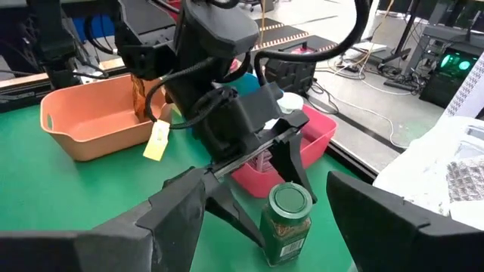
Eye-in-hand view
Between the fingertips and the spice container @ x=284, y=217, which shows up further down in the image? The spice container @ x=284, y=217 is further down in the image.
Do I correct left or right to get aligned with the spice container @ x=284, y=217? Confirmed: right.
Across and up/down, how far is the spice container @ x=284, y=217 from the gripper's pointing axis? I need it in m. Move the gripper 0.027 m right and 0.102 m down.
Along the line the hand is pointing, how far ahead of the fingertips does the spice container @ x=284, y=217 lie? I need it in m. Roughly 0.100 m.
